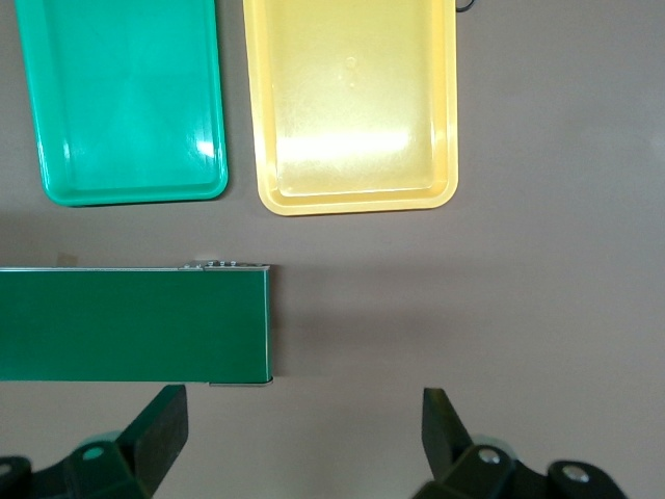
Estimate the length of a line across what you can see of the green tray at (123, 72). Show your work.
Physical size: about 24.8 cm
Edges: (32, 105), (219, 91)
Size in pixels = sqrt((219 - 32)^2 + (105 - 91)^2) = 188 px
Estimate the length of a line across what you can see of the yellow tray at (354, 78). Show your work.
Physical size: about 26.6 cm
Edges: (252, 107), (456, 104)
Size in pixels = sqrt((456 - 252)^2 + (107 - 104)^2) = 204 px
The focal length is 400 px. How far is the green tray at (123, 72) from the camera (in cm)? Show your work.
Depth = focal length * physical size / size in pixels = 400 * 24.8 / 188 = 52.8 cm
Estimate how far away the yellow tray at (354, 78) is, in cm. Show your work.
Depth = focal length * physical size / size in pixels = 400 * 26.6 / 204 = 52.2 cm
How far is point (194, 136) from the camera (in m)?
0.549
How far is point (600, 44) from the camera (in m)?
0.524
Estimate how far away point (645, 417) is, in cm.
59.6
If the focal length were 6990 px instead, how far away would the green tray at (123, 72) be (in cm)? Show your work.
Depth = focal length * physical size / size in pixels = 6990 * 24.8 / 188 = 922.1 cm
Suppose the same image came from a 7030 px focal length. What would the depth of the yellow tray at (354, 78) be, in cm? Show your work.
Depth = focal length * physical size / size in pixels = 7030 * 26.6 / 204 = 916.7 cm
